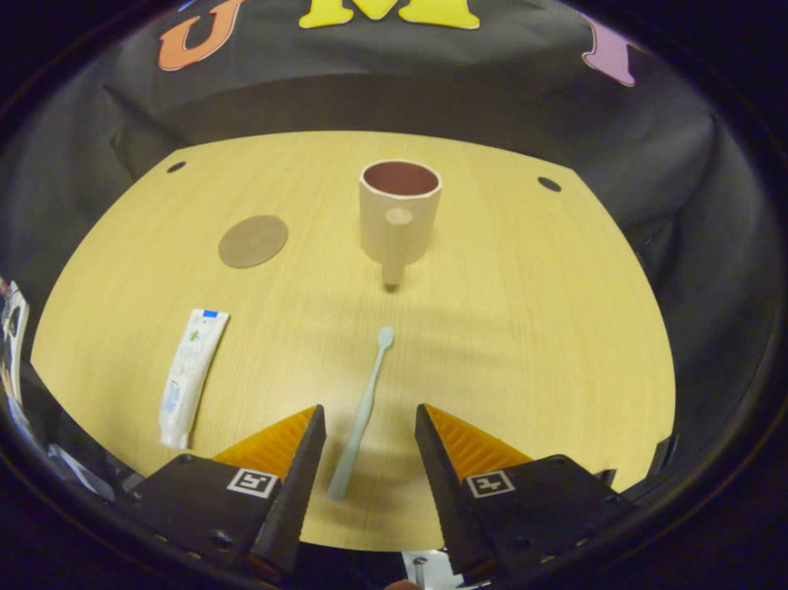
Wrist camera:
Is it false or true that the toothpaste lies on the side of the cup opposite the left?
False
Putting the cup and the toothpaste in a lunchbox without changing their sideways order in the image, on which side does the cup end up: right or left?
Right
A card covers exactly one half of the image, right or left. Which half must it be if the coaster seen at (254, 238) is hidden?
Left
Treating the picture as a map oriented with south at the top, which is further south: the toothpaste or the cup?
The cup
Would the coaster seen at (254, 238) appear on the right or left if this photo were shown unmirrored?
Left
